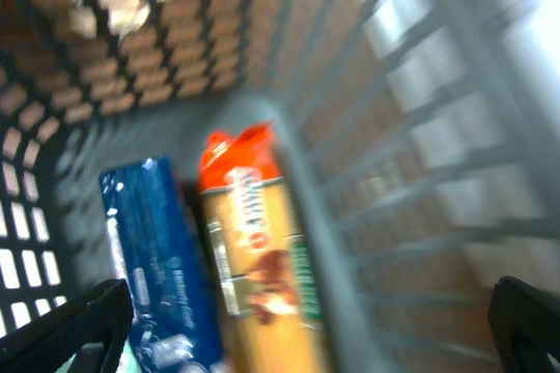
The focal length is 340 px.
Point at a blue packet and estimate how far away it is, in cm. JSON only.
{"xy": [173, 336], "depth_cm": 20.4}
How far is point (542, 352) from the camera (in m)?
0.070
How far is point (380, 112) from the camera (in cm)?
22.4
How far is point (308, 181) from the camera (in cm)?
34.4
